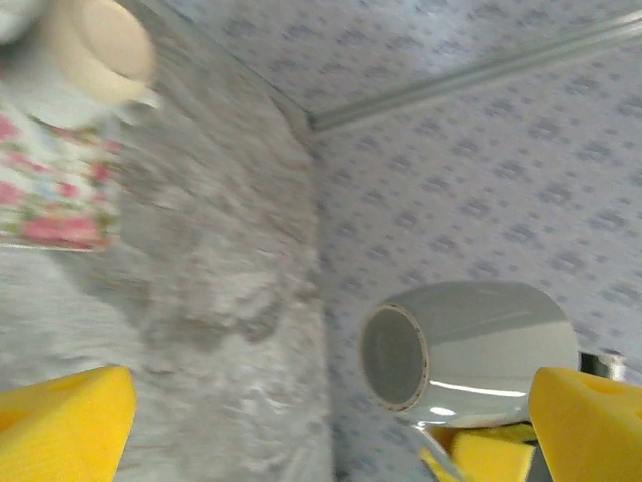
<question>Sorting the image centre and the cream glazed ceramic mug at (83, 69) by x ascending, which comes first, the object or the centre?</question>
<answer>the object</answer>
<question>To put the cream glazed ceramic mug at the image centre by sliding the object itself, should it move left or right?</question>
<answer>right</answer>
